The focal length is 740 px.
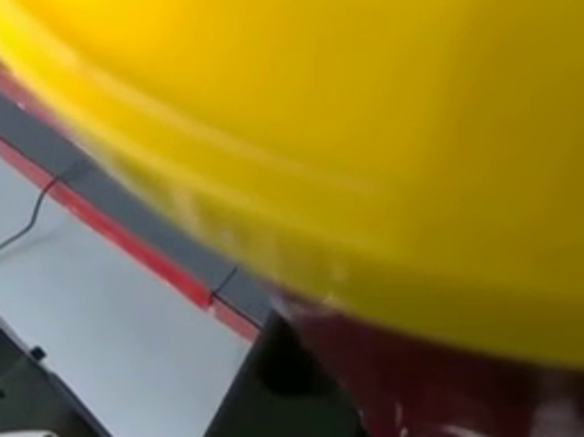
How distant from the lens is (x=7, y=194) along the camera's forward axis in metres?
1.617

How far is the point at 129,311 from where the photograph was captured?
1442 mm

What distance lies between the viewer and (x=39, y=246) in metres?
1.571

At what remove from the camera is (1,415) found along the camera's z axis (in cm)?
49.4

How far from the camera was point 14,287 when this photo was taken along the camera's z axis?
60.94 inches

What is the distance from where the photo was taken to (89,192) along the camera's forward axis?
57.68 inches
